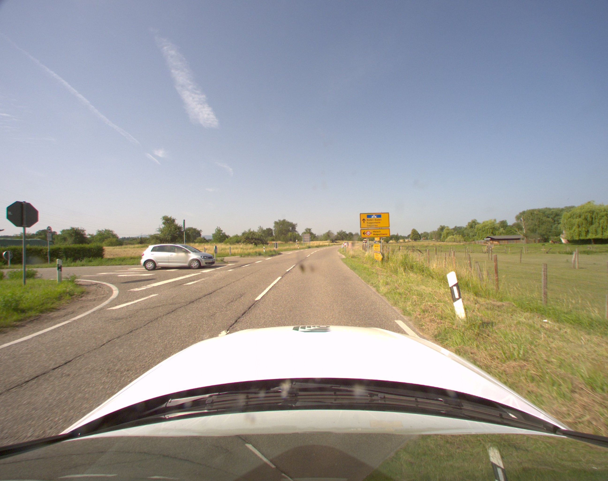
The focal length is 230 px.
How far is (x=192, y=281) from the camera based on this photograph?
9.58 metres

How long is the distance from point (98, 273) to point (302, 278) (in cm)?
1224

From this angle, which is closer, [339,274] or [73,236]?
[339,274]

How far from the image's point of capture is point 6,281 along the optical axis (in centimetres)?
967

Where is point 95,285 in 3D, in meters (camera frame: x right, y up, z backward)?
(-8.78, -1.88, -9.37)

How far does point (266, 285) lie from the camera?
838cm

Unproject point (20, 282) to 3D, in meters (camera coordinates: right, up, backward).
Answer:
(-10.61, -1.58, -8.39)

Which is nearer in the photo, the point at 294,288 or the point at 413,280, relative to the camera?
the point at 294,288

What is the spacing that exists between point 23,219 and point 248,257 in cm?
1668

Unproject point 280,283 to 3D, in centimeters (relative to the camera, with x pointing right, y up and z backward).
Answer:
(-107, -167, -868)

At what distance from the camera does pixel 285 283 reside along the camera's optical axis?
339 inches

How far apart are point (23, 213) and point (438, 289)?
15.2 metres

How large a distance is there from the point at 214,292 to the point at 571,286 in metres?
17.2

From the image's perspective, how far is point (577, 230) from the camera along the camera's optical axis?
6677 centimetres

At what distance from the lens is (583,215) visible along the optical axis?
2601 inches

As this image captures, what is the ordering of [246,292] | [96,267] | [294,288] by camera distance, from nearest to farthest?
[246,292] → [294,288] → [96,267]

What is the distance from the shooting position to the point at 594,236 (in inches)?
2537

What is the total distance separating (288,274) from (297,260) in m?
9.37

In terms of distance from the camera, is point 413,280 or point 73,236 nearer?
point 413,280

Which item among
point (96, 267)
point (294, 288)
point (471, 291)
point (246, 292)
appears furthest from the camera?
point (96, 267)

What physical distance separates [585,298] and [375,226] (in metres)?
11.3

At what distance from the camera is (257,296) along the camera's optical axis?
6.57 metres

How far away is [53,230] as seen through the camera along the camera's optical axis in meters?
21.5
